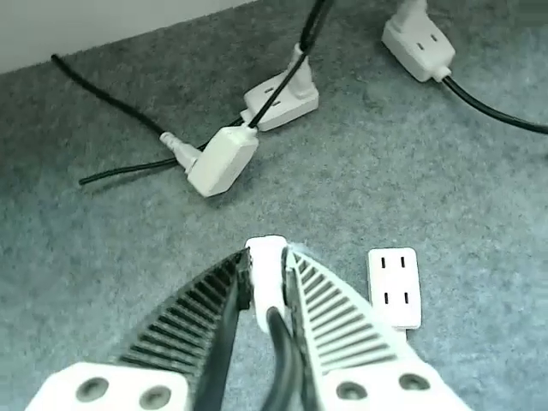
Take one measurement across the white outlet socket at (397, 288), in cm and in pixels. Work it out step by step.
Actual size ≈ 3.0 cm
Edge pixels: (369, 291), (419, 287)
Size in the image = √((419 - 369)² + (291 - 287)²) = 50 px
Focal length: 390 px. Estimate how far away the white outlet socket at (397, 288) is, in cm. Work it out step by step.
Depth = focal length · actual size / size in the image = 390 · 3.0 / 50 = 23.4 cm
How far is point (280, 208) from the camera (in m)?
0.277
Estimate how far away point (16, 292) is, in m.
0.278
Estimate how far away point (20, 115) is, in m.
0.315
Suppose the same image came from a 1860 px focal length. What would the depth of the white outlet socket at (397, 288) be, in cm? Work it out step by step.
Depth = focal length · actual size / size in the image = 1860 · 3.0 / 50 = 111.6 cm
